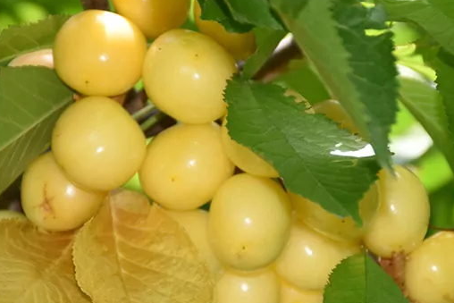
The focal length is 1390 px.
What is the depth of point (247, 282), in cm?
32.8
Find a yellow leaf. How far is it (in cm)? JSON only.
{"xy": [145, 281], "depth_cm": 31.7}
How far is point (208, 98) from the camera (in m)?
0.313
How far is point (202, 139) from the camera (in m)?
0.319
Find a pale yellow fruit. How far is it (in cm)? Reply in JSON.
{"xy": [97, 143], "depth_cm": 30.9}
